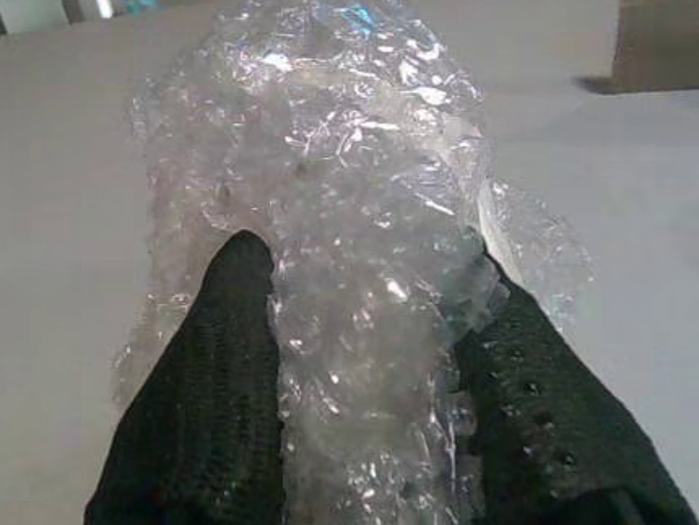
depth of the surface at column 602, row 426 64 millimetres
What's the camera's distance to the surface at column 363, row 0? 108 millimetres
Which one's further back, the surface at column 273, row 17 or the surface at column 480, row 444? the surface at column 273, row 17
If I'm looking through this camera, how far away is the surface at column 207, row 252? 101 millimetres
Tell me the distance between the surface at column 273, row 17 and the surface at column 506, row 322. 65 millimetres
What's the z-distance of the surface at column 364, row 293 from the camera? 77 millimetres
